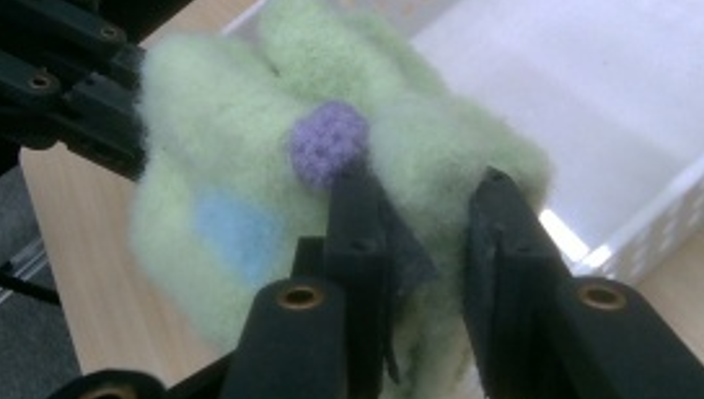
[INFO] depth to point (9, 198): 56.9 inches.
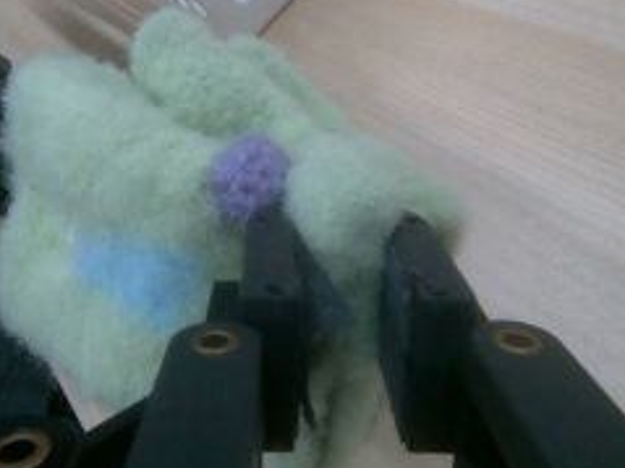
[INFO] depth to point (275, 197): 3.8 inches.
